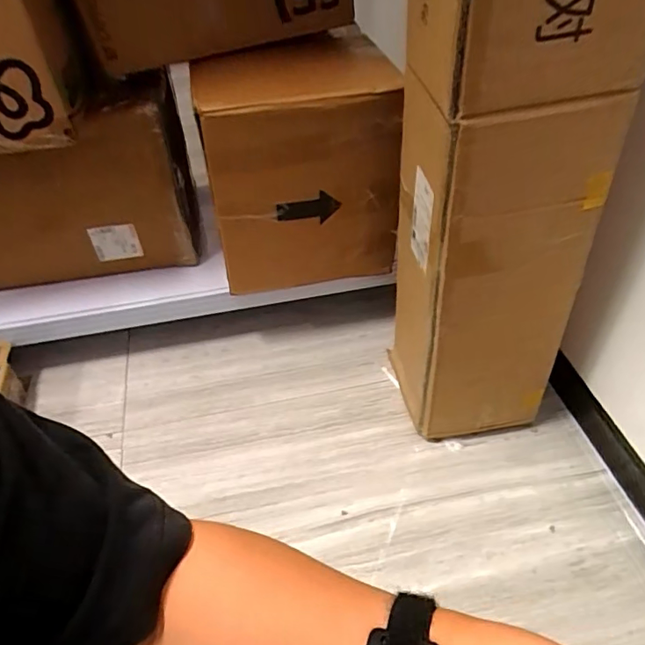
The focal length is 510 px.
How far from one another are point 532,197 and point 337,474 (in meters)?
0.50

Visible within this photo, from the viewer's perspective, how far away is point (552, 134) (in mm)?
527

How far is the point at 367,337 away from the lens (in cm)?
103.6

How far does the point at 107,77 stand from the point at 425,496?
0.86 meters

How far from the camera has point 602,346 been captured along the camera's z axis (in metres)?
0.76

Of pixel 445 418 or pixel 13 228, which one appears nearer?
pixel 445 418

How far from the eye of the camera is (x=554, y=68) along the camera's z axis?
47.9cm

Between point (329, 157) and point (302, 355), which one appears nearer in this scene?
point (329, 157)

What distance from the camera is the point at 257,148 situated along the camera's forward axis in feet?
2.34

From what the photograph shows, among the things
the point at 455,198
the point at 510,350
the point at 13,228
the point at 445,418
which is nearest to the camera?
the point at 455,198

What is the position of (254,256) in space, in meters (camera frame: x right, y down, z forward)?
(-0.116, -0.113, 0.867)

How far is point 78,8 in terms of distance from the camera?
73.8 cm

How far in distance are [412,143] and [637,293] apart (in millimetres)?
371

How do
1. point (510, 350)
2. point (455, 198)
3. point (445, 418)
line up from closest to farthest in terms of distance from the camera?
point (455, 198) → point (510, 350) → point (445, 418)

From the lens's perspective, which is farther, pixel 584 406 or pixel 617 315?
pixel 584 406

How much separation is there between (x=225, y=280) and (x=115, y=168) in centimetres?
27.0

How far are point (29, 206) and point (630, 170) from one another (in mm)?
901

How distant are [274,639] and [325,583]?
0.127ft

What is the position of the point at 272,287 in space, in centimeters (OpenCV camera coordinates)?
(-9.0, -6.3, 92.2)

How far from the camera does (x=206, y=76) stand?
723mm

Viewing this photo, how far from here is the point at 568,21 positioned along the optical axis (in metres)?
0.45

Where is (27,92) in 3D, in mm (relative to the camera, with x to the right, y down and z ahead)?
(-377, -294, 651)

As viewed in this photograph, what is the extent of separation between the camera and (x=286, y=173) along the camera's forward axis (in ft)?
2.49
